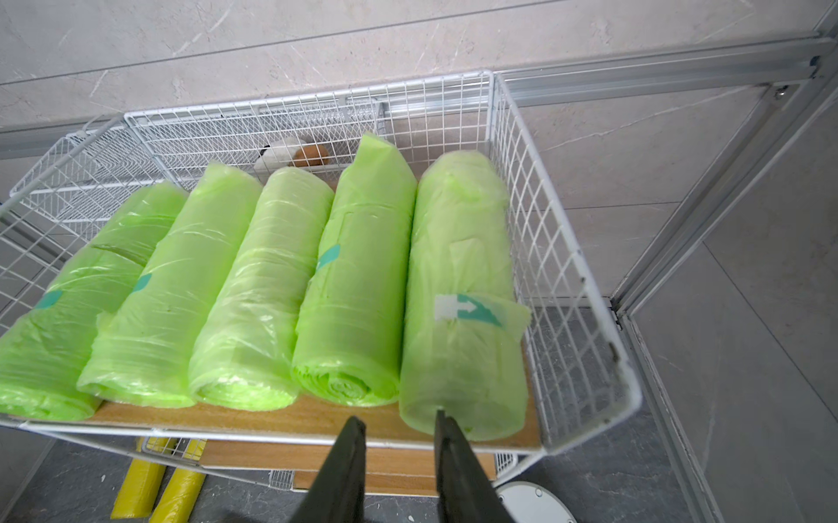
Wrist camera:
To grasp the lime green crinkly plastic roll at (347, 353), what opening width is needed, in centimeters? Approximately 4cm.
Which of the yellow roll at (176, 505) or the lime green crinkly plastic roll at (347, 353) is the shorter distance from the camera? The lime green crinkly plastic roll.
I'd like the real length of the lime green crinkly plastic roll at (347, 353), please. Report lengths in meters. Approximately 0.15m.
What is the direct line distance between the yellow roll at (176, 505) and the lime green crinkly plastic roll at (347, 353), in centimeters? Approximately 57cm.
